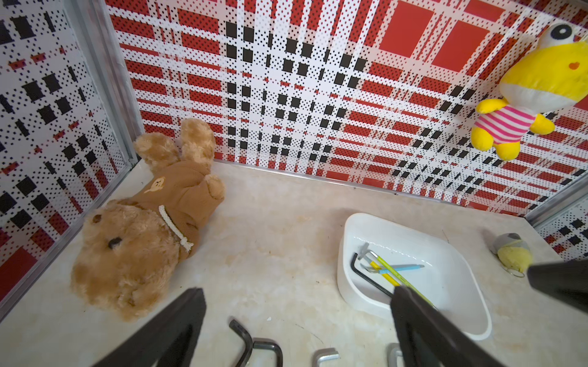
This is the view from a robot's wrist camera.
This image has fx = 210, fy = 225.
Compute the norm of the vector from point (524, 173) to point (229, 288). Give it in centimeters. Approximately 84.4 cm
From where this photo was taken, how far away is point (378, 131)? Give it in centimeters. Approximately 52.8 cm
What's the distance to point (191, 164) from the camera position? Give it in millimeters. Approximately 357 mm
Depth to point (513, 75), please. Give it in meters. Approximately 0.369 m
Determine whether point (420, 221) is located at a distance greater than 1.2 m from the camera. No
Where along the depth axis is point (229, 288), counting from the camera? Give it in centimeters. Approximately 33.2 cm
